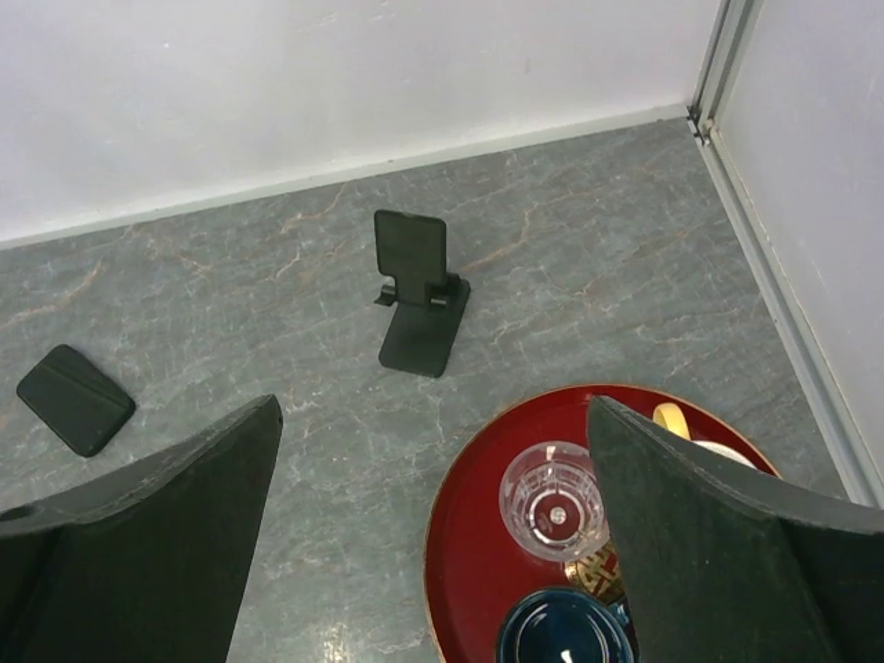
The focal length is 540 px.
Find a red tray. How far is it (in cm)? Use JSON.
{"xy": [477, 573], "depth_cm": 45.1}
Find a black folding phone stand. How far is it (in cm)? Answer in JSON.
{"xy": [431, 296], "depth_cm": 51.6}
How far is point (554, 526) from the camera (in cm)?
45.1
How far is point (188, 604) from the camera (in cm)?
9.5
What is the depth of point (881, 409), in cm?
43.8
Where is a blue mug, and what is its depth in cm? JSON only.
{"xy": [560, 625], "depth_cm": 36.2}
